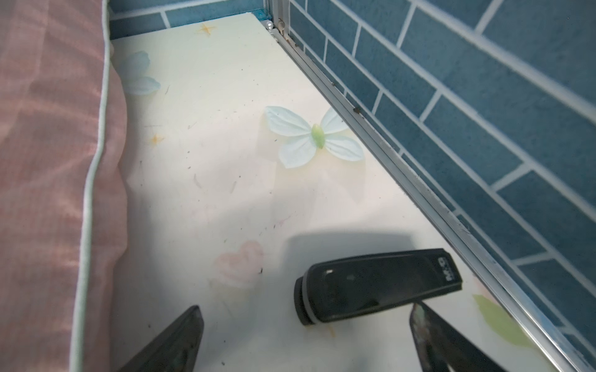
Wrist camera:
The distance between the lens and the black stapler at x=377, y=283 is 11.7 centimetres.
